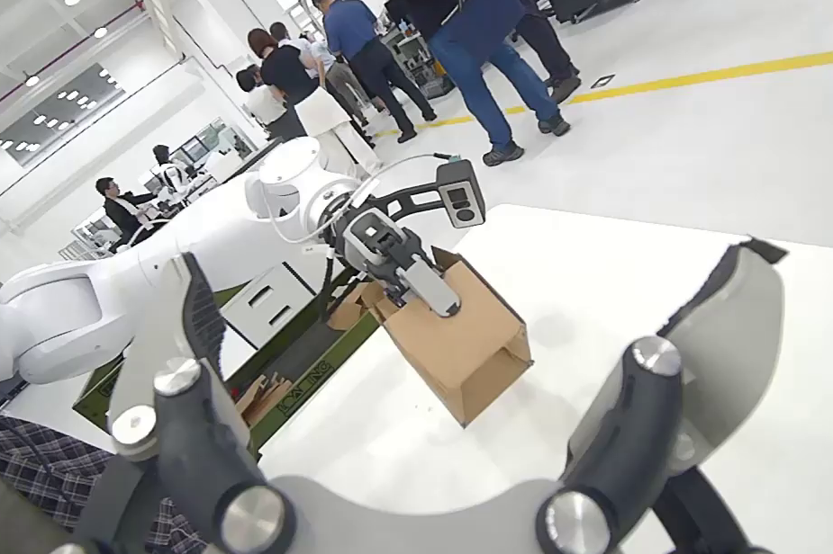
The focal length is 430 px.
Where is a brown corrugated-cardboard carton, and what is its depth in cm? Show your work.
Location: (473, 354)
Opposite edges: (408, 361), (493, 290)
Apparent size = sqrt((493 - 408)^2 + (361 - 290)^2) = 111 px
True size ≈ 8.3 cm
Depth = focal length * true size / apparent size = 430 * 8.3 / 111 = 32.2 cm
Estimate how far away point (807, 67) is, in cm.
134.9
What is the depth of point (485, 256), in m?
0.679
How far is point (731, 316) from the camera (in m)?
0.081
